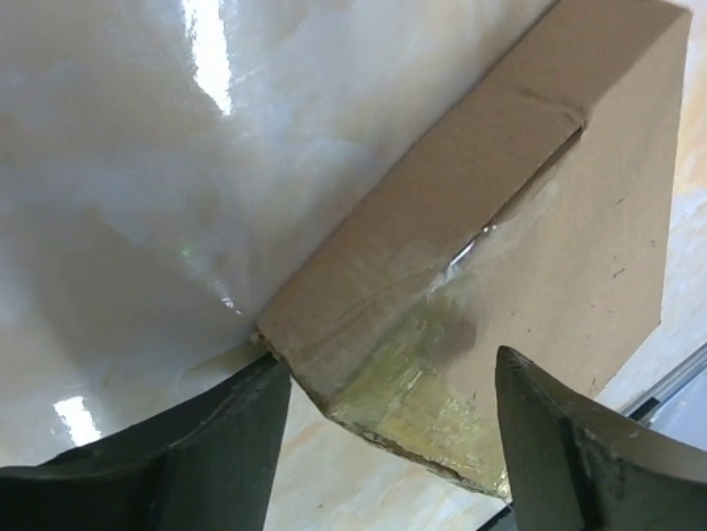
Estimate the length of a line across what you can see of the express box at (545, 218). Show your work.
True size ≈ 13.5 cm
Endpoints: (358, 436), (685, 56)
Apparent size = √((685 − 358)² + (436 − 56)²) = 501 px
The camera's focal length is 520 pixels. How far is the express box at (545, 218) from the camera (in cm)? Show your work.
Distance from the camera = focal length × true size / apparent size = 520 × 13.5 / 501 = 14.0 cm
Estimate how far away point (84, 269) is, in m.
0.099
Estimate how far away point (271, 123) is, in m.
0.107
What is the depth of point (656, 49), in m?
0.126
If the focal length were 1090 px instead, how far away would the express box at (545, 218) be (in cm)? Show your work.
Distance from the camera = focal length × true size / apparent size = 1090 × 13.5 / 501 = 29.4 cm
